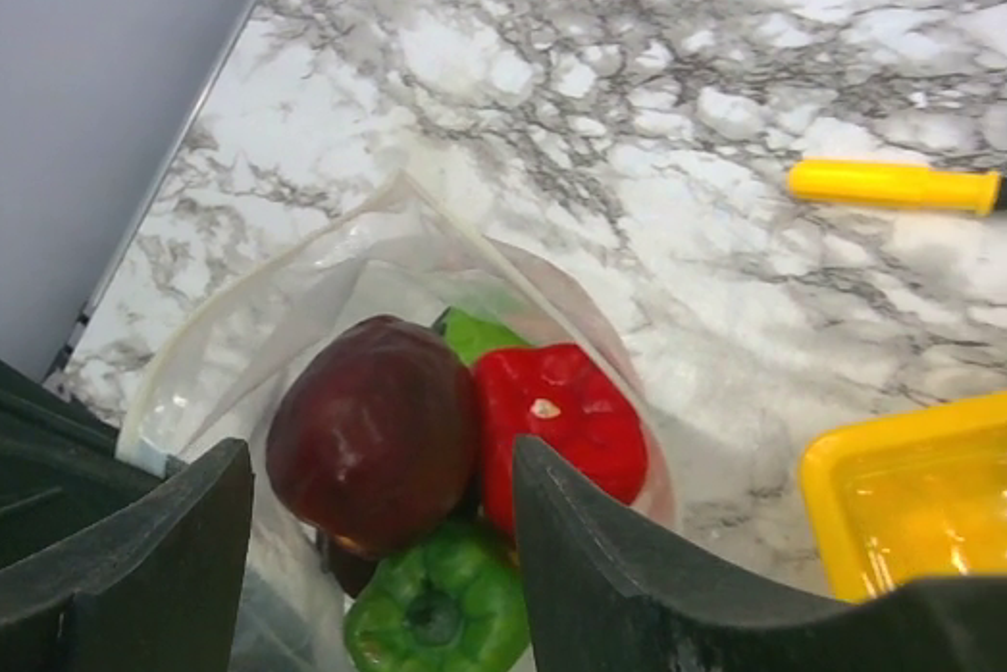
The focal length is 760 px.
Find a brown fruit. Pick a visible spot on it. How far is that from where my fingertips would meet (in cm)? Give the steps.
Where the fingertips would meet: at (378, 456), depth ≈ 14.9 cm
Brown fruit: at (372, 438), depth ≈ 25.6 cm
Forward = object depth − fingertip depth = 25.6 − 14.9 = 10.7 cm
Right of the fingertips ≈ -0.6 cm
Down from the fingertips ≈ 0.8 cm
Total distance = √(forward² + right² + down²) = √(10.7² + (-0.6)² + 0.8²) = 10.7 cm
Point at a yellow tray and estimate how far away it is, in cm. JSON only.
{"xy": [911, 495], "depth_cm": 31.5}
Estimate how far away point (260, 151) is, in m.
0.558
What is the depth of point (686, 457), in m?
0.367
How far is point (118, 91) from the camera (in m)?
0.600
